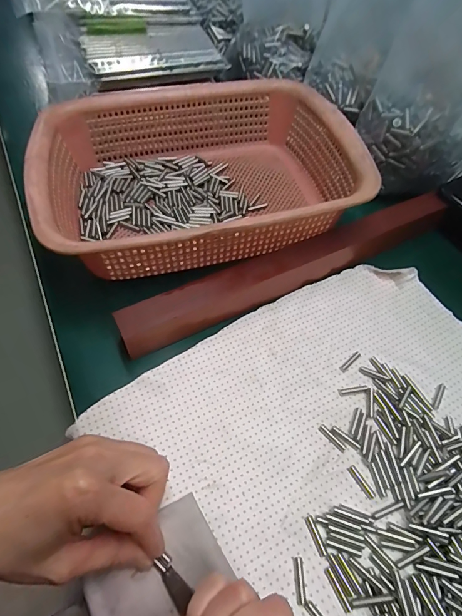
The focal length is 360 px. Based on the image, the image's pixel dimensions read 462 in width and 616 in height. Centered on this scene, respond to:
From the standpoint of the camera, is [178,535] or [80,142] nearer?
[178,535]

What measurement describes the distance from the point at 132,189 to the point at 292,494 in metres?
0.331

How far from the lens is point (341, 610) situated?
0.689 ft

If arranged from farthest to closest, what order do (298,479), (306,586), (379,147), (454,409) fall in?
(379,147), (454,409), (298,479), (306,586)

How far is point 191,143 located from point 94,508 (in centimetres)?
39.5

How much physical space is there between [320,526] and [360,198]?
24.8 cm

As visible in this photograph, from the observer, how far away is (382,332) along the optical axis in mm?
326

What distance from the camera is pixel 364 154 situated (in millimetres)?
330

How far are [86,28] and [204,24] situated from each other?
202mm

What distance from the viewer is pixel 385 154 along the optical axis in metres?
0.378

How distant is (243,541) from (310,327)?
174 mm

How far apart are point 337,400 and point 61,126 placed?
1.215 ft

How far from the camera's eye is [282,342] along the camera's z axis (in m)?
0.314

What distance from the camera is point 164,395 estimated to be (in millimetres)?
278

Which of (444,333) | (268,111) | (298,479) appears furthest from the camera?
(268,111)

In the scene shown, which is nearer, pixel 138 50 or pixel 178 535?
pixel 178 535

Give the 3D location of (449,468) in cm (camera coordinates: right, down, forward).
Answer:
(15.1, 11.1, 24.9)

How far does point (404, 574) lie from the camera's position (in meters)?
0.219

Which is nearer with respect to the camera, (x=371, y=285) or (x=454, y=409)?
(x=454, y=409)

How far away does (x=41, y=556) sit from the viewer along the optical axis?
0.576 ft

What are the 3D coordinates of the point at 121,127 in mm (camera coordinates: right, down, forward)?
(-122, -202, 402)

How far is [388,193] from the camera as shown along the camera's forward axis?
0.410m

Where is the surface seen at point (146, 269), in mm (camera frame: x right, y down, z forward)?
(-74, -34, 318)
